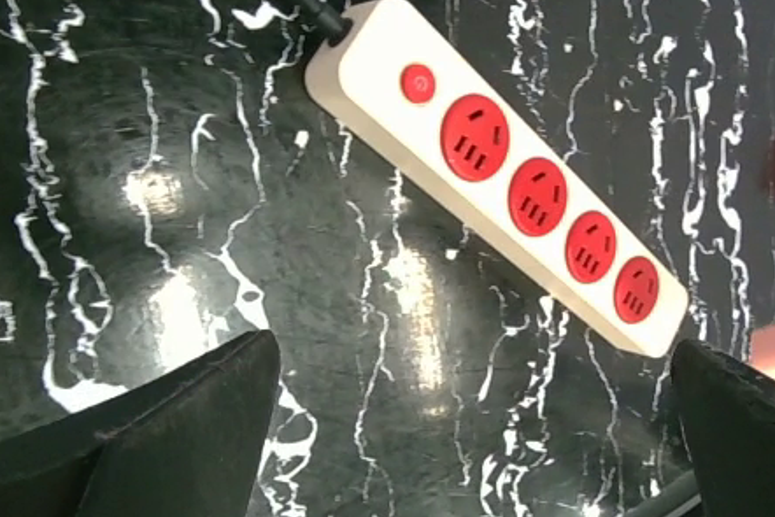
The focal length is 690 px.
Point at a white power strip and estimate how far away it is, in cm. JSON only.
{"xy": [395, 81], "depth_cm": 26.4}
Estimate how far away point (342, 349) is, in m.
0.298
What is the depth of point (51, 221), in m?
0.224
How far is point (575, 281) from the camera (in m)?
0.339
